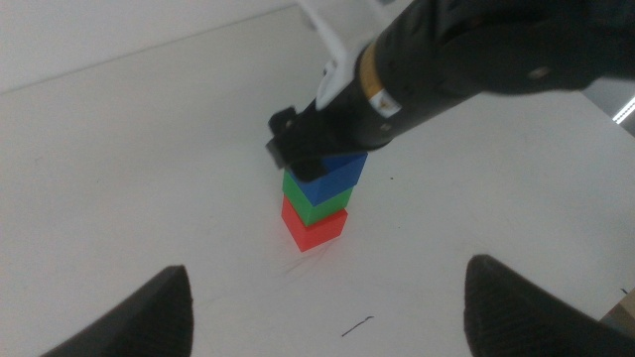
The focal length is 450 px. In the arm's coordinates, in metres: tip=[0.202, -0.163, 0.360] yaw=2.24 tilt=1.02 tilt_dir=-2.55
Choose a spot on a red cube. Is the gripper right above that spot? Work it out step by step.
Red cube: at (317, 234)
Spot straight below the gripper: below the picture
Gap right in the picture ≈ 0.030 m
Gap up in the picture ≈ 0.190 m
Picture right, in the arm's axes = (cos(yaw), sin(yaw)) = (cos(2.24), sin(2.24)) = (-0.620, 0.784)
Picture up, in the arm's axes = (-sin(yaw), cos(yaw)) = (-0.784, -0.620)
Move = gap right × picture right + gap up × picture up = 0.030 × (-0.620, 0.784) + 0.190 × (-0.784, -0.620) = (-0.168, -0.094) m
Goal = tip + move = (0.202, -0.163) + (-0.168, -0.094) = (0.034, -0.257) m
Distance to move = √((-0.168)² + (-0.094)²) = 0.193 m
Lined up (within 0.02 m)? 0.193 ≥ 0.02, so no
